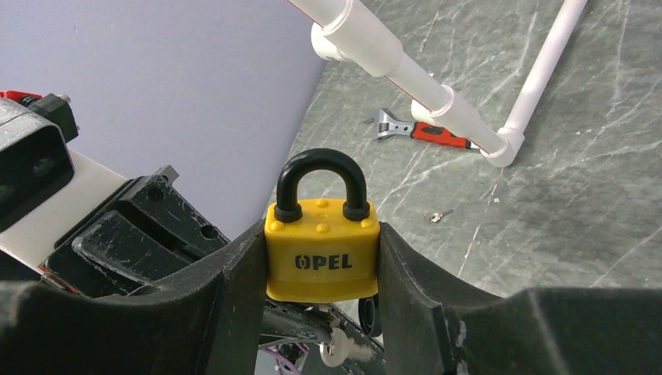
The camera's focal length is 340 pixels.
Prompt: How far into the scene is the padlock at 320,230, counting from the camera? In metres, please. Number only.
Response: 0.126

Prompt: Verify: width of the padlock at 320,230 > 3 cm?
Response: Yes.

